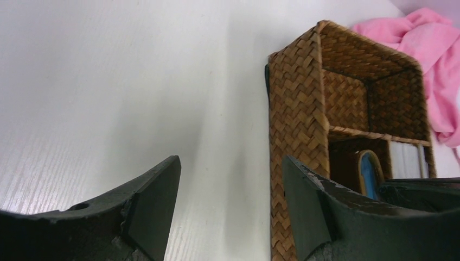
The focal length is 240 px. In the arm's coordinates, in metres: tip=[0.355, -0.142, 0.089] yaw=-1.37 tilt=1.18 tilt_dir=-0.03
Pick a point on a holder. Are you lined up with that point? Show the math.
Holder: at (370, 171)
Where the gripper would land if it went straight down: (189, 169)
Gap right in the image ≈ 0.125 m
Gap up in the image ≈ -0.005 m
Image right, in the arm's axes = (cos(yaw), sin(yaw)) = (cos(-1.37), sin(-1.37)) = (0.199, -0.980)
Image up, in the arm's axes = (-sin(yaw), cos(yaw)) = (0.980, 0.199)
Move = gap right × image right + gap up × image up = 0.125 × (0.199, -0.980) + (-0.005) × (0.980, 0.199) = (0.020, -0.123) m
New position = tip + move = (0.355, -0.142) + (0.020, -0.123) = (0.375, -0.265) m
Distance to move = √(0.020² + (-0.123)²) = 0.125 m
Lined up (within 0.02 m)? 0.125 ≥ 0.02, so no
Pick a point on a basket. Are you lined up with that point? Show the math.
Basket: at (298, 109)
Where the gripper would land if it went straight down: (189, 169)
Gap right in the image ≈ 0.086 m
Gap up in the image ≈ 0.056 m
Image right, in the arm's axes = (cos(yaw), sin(yaw)) = (cos(-1.37), sin(-1.37)) = (0.199, -0.980)
Image up, in the arm's axes = (-sin(yaw), cos(yaw)) = (0.980, 0.199)
Move = gap right × image right + gap up × image up = 0.086 × (0.199, -0.980) + 0.056 × (0.980, 0.199) = (0.072, -0.073) m
New position = tip + move = (0.355, -0.142) + (0.072, -0.073) = (0.427, -0.215) m
Distance to move = √(0.072² + (-0.073)²) = 0.103 m
Lined up (within 0.02 m)? 0.103 ≥ 0.02, so no
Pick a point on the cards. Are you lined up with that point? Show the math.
Cards: at (404, 160)
Where the gripper would land if it went straight down: (189, 169)
Gap right in the image ≈ 0.210 m
Gap up in the image ≈ 0.010 m
Image right, in the arm's axes = (cos(yaw), sin(yaw)) = (cos(-1.37), sin(-1.37)) = (0.199, -0.980)
Image up, in the arm's axes = (-sin(yaw), cos(yaw)) = (0.980, 0.199)
Move = gap right × image right + gap up × image up = 0.210 × (0.199, -0.980) + 0.010 × (0.980, 0.199) = (0.052, -0.204) m
New position = tip + move = (0.355, -0.142) + (0.052, -0.204) = (0.407, -0.346) m
Distance to move = √(0.052² + (-0.204)²) = 0.211 m
Lined up (within 0.02 m)? 0.211 ≥ 0.02, so no
